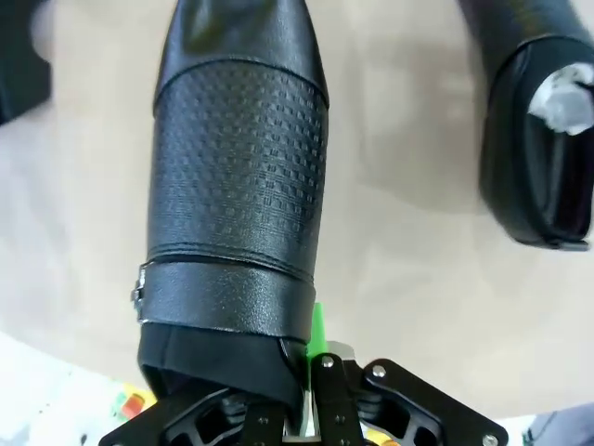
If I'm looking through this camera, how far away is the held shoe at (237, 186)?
approx. 10.2 centimetres
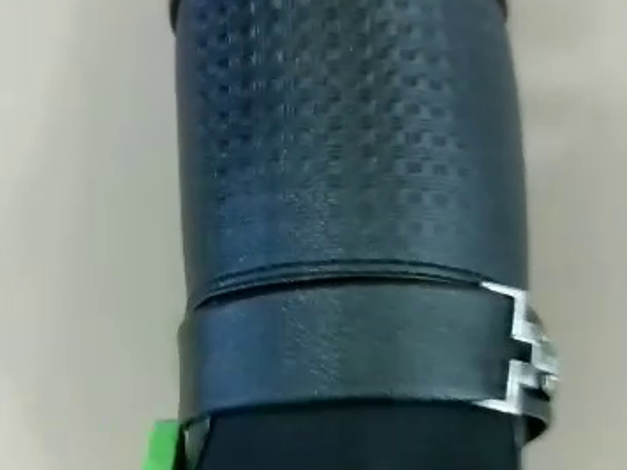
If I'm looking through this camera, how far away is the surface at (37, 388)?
approx. 22.1 centimetres
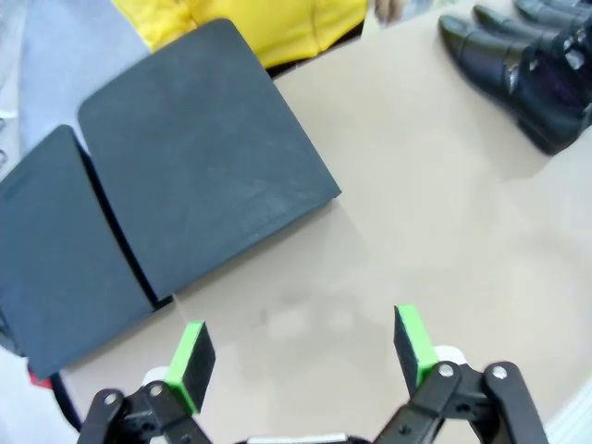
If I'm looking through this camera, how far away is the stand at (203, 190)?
approx. 32.5 centimetres
